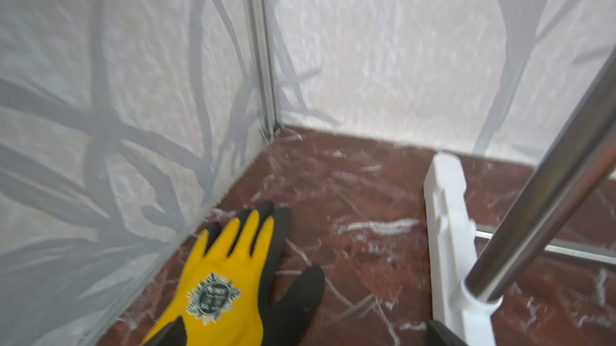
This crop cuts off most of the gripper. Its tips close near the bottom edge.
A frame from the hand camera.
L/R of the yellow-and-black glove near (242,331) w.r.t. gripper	Left
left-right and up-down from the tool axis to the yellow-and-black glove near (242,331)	Left: 1.8 inches, down: 3.3 inches
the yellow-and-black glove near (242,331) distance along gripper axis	2.4 inches
